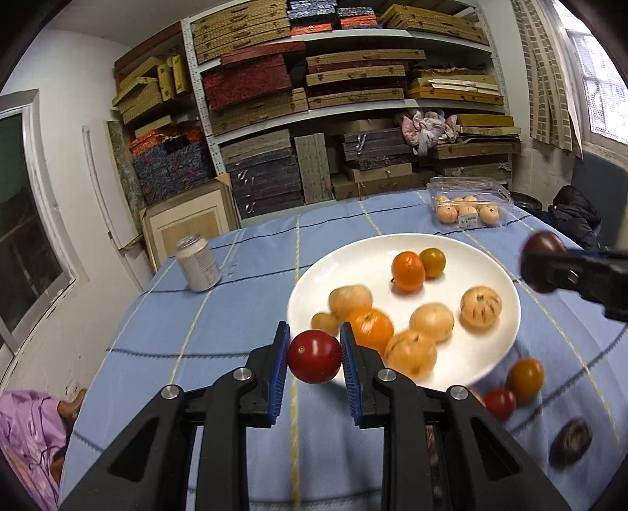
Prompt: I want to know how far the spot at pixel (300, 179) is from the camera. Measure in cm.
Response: 128.7 cm

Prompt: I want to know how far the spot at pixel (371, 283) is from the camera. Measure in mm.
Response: 309 mm

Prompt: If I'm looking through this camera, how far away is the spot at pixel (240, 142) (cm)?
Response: 115.3 cm

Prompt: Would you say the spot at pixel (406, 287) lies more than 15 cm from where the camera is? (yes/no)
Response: Yes

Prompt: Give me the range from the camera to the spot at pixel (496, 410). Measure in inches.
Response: 4.6 in

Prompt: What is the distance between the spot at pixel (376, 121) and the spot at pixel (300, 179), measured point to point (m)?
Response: 0.557 m

